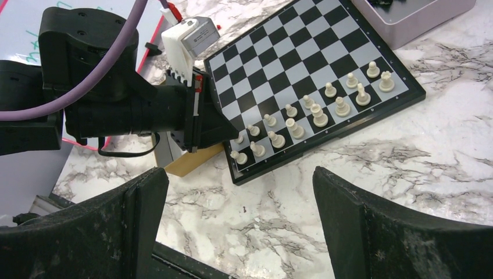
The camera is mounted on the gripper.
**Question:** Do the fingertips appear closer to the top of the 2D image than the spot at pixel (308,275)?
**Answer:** Yes.

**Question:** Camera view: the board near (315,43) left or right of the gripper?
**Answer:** It's right for the board near (315,43).

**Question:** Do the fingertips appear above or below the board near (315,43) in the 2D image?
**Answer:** In the 2D image, the fingertips are below the board near (315,43).

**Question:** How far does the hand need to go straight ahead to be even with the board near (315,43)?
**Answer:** 11.7 in along the approach axis.

